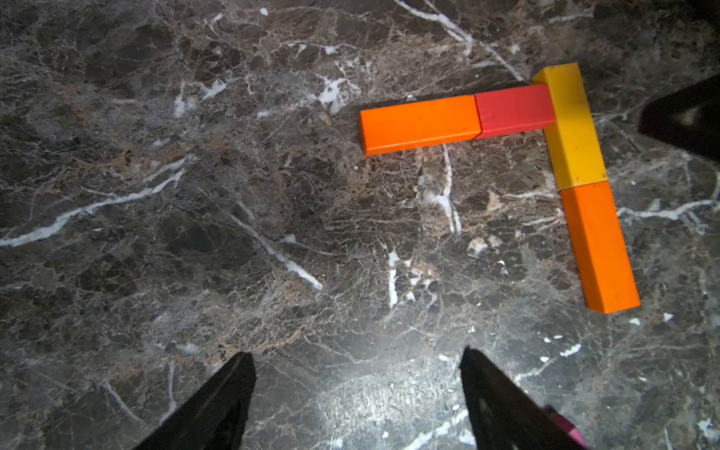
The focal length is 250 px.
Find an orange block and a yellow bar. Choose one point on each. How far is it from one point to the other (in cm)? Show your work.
Orange block: pixel (591, 214), depth ≈ 19.1 cm
Yellow bar: pixel (571, 136), depth ≈ 19.5 cm
Offset across the image ≈ 5.8 cm
Depth offset = 19.5 − 19.1 = 0.4 cm
Total distance = √(offset across the image² + depth offset²) = √(5.8² + 0.4²) = 5.8 cm
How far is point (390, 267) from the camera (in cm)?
19.1
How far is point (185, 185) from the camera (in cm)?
18.8
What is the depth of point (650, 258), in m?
0.206
